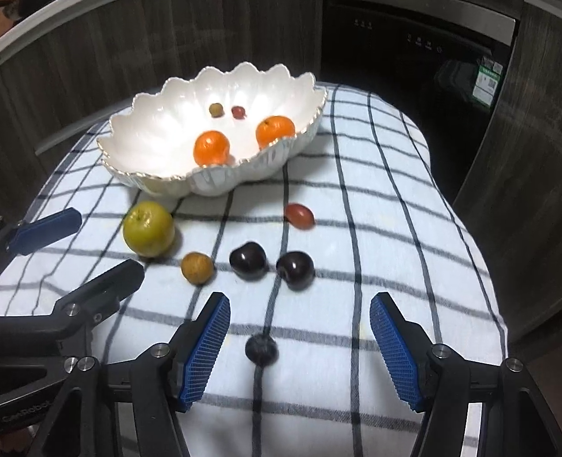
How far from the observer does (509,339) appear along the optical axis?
1.358ft

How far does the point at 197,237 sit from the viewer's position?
245 millimetres

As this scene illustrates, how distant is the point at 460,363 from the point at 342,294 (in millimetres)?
138

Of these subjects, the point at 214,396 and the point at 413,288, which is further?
the point at 413,288

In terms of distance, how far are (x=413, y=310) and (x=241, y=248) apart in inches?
5.42

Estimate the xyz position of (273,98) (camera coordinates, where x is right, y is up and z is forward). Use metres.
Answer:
(-0.014, 0.188, 0.366)

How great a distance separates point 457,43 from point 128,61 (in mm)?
787

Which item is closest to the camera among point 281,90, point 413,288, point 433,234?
point 413,288

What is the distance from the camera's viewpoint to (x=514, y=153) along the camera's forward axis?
0.318 m

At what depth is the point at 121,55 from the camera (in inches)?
21.10

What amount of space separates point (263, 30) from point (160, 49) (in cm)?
30.7

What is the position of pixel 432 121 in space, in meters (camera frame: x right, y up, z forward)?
(0.319, 0.226, 0.481)

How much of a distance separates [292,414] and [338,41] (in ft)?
2.735

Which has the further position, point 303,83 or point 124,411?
point 303,83

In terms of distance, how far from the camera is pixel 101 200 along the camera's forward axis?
0.286 m

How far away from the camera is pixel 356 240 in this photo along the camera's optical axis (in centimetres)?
22.7

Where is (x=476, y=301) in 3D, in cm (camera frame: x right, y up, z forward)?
(15.6, -6.0, 17.2)

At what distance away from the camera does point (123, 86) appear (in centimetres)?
60.6

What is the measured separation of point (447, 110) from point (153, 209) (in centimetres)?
53.0

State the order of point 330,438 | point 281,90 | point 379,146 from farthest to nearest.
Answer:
point 281,90 > point 379,146 > point 330,438

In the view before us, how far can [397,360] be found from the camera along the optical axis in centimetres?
7.3

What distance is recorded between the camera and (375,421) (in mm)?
129
